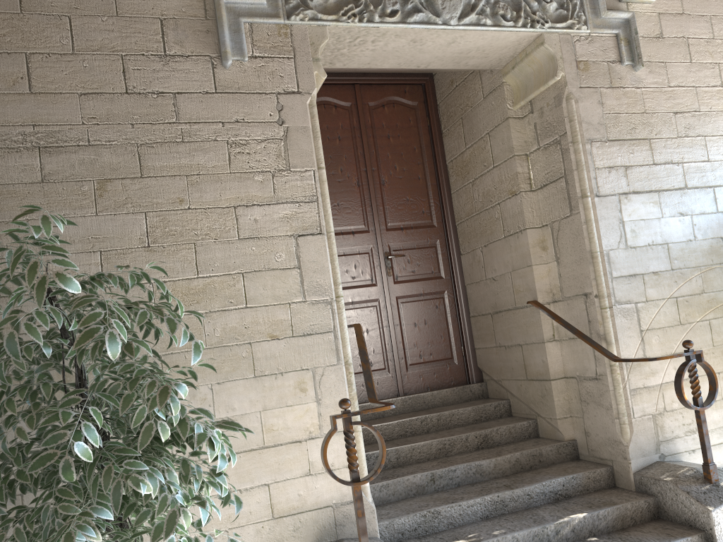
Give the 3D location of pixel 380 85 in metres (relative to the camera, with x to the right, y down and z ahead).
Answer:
(0.13, -1.39, 4.06)

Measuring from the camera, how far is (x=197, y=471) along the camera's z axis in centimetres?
169

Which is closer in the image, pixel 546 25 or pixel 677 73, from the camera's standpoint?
pixel 546 25

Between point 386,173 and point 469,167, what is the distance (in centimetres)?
53

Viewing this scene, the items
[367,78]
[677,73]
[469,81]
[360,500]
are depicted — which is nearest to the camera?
[360,500]

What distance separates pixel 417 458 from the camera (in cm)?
327

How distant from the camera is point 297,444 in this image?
2458 mm

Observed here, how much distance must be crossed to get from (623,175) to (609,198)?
0.16 metres

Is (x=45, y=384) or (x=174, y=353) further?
(x=174, y=353)

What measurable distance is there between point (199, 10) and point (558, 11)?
1723mm

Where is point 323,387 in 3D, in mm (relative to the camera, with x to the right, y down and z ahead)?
(-152, 353, 2516)

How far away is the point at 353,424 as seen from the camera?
2.19 m

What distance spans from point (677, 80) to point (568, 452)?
2.03m

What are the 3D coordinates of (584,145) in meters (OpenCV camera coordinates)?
(1.09, -0.76, 3.05)

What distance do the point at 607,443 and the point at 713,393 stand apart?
0.55 meters

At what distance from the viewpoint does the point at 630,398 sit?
9.75 ft

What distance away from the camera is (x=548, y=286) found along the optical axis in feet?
11.0

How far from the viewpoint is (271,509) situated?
240cm

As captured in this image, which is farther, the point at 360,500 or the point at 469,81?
the point at 469,81

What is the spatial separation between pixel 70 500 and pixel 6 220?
3.94 ft

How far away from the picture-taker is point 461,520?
109 inches

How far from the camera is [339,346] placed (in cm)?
255

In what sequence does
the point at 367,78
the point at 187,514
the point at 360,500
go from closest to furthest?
the point at 187,514, the point at 360,500, the point at 367,78
